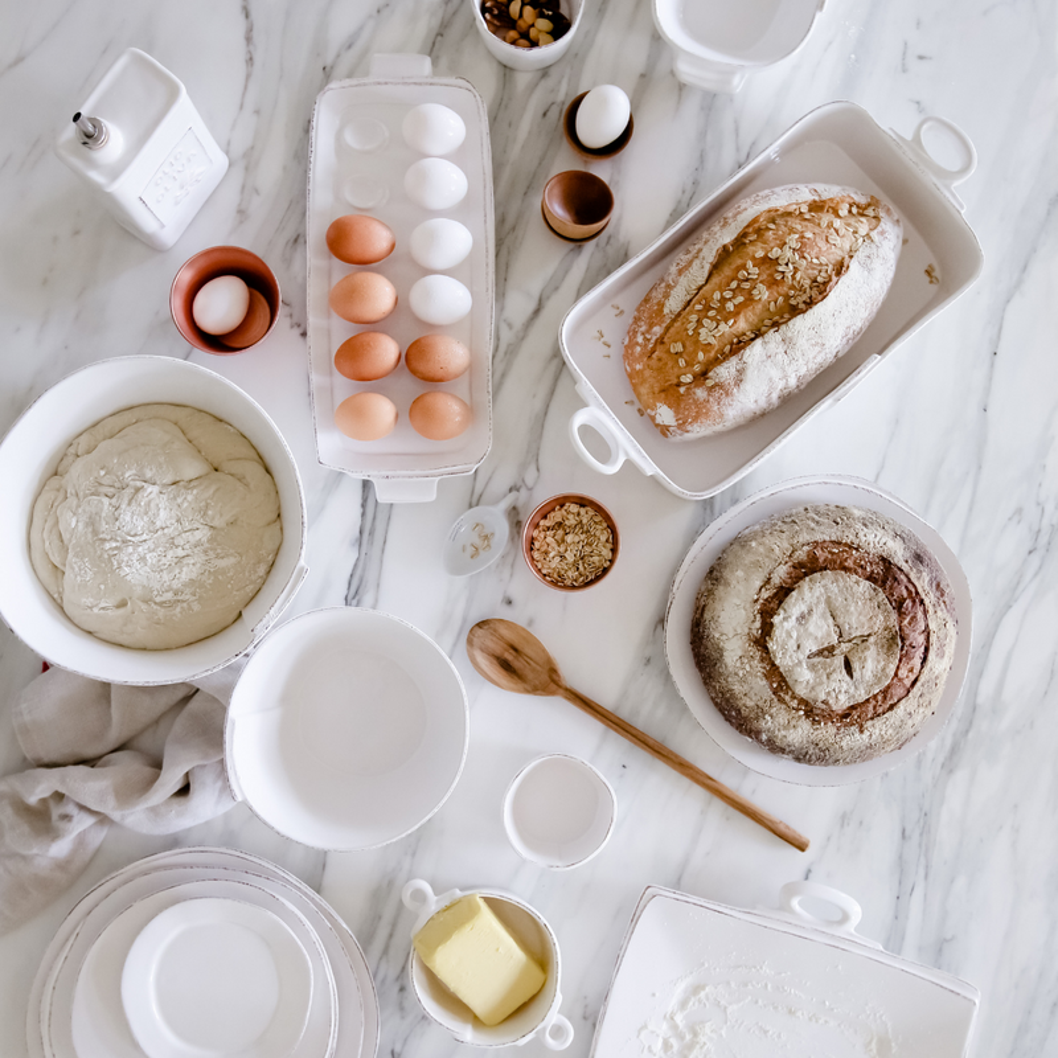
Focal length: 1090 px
From the camera, how far is the white shallow bowl located at (x=710, y=556)? I need it in centimeters. Return JSON. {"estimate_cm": 91.5}
Can u tell how long the wooden spoon is
I need it in centimeters. Return JSON. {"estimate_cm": 33.5}
How wide should I open the fingers to get around the white shallow bowl located at (x=710, y=556)? I need it in centimeters. Return JSON. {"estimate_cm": 25.6}
Work out how far the wooden spoon is from the camera's viewpoint. I need it in centimeters. Return JSON. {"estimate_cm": 91.7}
